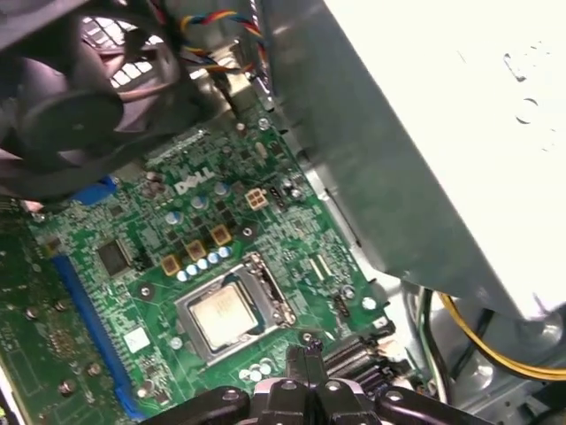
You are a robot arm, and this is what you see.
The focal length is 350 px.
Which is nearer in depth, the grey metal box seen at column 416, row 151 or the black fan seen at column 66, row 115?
grey metal box
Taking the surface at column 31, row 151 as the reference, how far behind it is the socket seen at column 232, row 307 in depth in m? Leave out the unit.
0.068
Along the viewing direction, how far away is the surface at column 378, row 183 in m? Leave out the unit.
0.124
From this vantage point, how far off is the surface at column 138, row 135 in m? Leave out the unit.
0.172
